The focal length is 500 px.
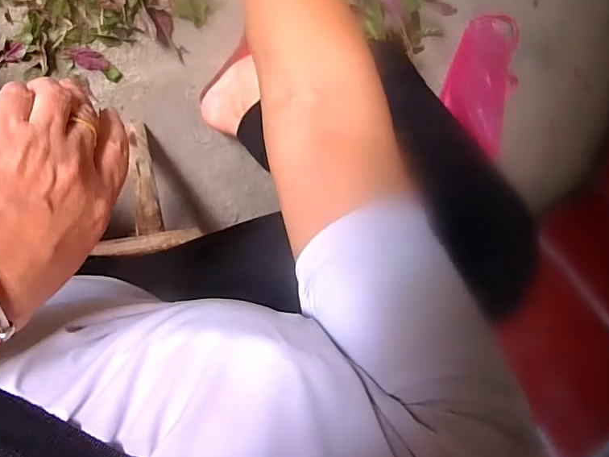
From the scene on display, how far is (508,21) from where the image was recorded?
2.753ft

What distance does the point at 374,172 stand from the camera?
0.879 feet

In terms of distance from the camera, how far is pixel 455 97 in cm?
84.6

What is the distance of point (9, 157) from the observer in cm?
16.9

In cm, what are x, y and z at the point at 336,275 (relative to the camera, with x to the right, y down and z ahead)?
(1.6, 2.3, 24.6)

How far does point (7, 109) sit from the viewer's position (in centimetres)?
17.8

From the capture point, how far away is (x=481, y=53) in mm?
778

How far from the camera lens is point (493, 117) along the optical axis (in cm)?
80.4

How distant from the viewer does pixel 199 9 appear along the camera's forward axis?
1.804ft

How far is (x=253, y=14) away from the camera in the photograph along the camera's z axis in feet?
1.015

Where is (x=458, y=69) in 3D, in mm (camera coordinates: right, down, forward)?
(288, -265, 830)

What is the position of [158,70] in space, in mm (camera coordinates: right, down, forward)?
(-181, -198, 583)
